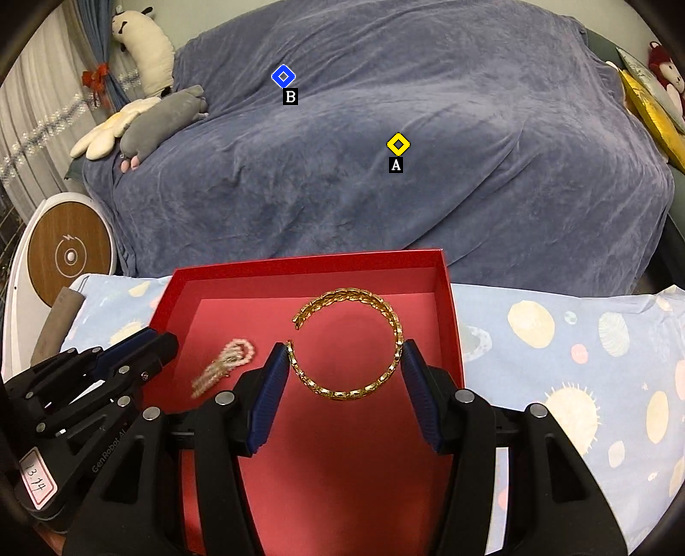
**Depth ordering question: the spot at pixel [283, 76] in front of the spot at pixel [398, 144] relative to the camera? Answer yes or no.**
No.

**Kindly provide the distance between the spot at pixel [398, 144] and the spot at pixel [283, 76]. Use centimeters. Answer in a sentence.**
A straight line from the spot at pixel [398, 144] to the spot at pixel [283, 76] would be 61.5 cm long.

